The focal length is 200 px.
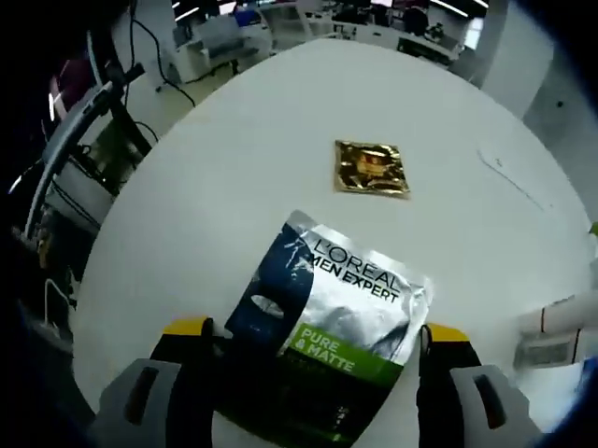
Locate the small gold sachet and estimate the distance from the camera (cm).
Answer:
[372, 168], 16.8 cm

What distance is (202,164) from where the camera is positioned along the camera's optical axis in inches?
6.89

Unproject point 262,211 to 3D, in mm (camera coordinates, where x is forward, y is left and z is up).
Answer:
(151, 39, 18)

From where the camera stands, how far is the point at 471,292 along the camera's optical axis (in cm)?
12.1

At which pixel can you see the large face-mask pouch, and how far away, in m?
(322, 327), 0.113 m

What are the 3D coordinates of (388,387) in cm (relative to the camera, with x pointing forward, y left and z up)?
(9.4, -5.0, -10.2)

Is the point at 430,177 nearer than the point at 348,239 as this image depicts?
No

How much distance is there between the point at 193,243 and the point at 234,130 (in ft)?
0.464

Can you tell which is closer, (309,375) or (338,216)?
(309,375)

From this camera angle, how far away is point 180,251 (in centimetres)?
13.7

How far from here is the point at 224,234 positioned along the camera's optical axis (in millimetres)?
142

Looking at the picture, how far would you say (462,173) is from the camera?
17.5cm

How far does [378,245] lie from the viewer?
0.139 m

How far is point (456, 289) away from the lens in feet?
0.403

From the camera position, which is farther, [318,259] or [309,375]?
[318,259]

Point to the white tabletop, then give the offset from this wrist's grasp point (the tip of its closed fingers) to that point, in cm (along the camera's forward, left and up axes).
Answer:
[234,187], offset (3.3, 7.8, 9.6)

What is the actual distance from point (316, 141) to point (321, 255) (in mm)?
119

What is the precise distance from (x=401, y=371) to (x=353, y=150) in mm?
192

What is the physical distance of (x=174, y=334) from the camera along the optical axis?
74mm

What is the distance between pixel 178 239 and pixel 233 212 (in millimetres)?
55
